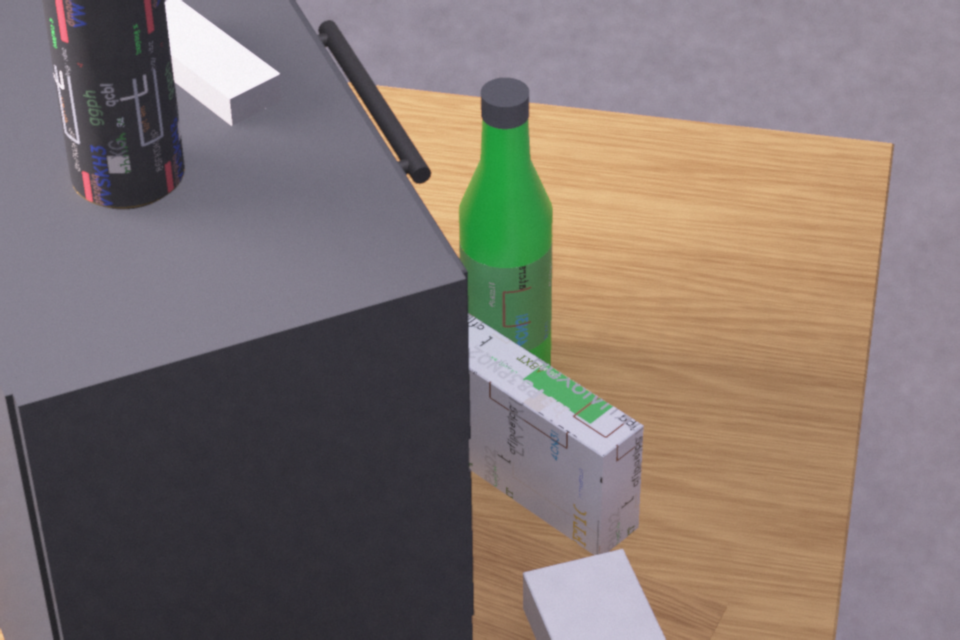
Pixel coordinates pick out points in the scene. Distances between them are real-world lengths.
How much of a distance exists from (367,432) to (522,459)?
403mm

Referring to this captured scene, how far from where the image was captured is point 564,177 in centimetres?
178.7

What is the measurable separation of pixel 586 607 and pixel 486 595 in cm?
7.8

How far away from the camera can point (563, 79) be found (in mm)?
2984

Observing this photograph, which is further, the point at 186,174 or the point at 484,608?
the point at 484,608

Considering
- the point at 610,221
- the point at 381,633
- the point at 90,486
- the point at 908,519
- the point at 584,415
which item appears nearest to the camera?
the point at 90,486

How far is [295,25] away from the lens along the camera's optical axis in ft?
4.021

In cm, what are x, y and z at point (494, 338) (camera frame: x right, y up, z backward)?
(0.9, -1.2, -152.3)

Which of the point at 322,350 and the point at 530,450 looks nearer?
the point at 322,350

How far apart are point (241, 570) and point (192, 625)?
0.038 meters

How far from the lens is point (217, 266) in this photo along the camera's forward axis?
109.0 centimetres

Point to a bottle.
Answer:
(508, 225)

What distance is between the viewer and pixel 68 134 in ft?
3.606

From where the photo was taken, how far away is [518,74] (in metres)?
2.992

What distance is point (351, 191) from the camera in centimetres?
112.8

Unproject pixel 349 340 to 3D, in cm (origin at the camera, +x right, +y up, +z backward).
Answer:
(-5.8, -0.9, -107.7)

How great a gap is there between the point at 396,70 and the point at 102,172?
1.917 meters

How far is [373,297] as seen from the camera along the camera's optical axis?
3.518ft
